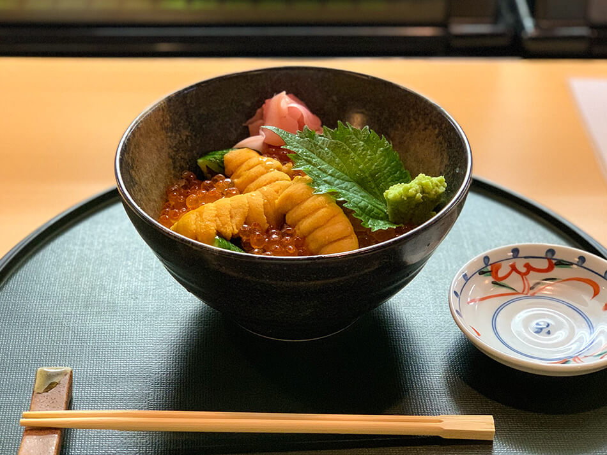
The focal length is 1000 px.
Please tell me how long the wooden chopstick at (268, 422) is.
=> Approx. 8.2 in.
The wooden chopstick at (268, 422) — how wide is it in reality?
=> Approx. 0.3 in.
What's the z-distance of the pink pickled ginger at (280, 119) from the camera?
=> Approx. 21.6 in.
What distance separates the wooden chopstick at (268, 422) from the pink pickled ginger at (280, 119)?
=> Approx. 7.1 in.
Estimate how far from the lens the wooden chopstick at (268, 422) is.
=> Approx. 17.4 in.
